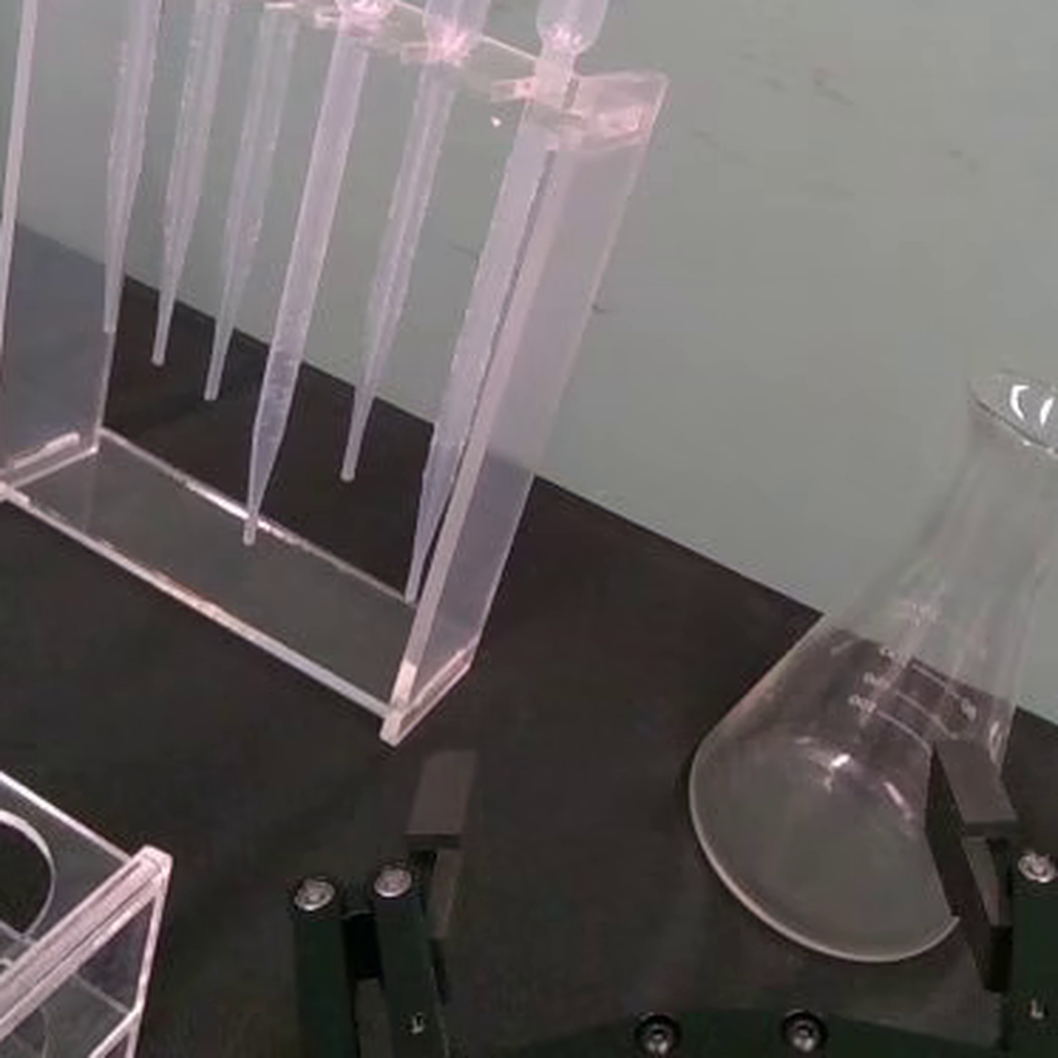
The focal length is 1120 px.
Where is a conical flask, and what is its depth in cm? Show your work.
Position in the image: (812, 775)
Edges: (787, 934), (1004, 376)
Size in pixels = √((1004 − 787)² + (934 − 376)²) = 599 px
True size ≈ 15.5 cm
Distance from the camera = focal length × true size / size in pixels = 1120 × 15.5 / 599 = 29.0 cm
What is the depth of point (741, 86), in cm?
63.8
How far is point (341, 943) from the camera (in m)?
0.142
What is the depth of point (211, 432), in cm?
41.3
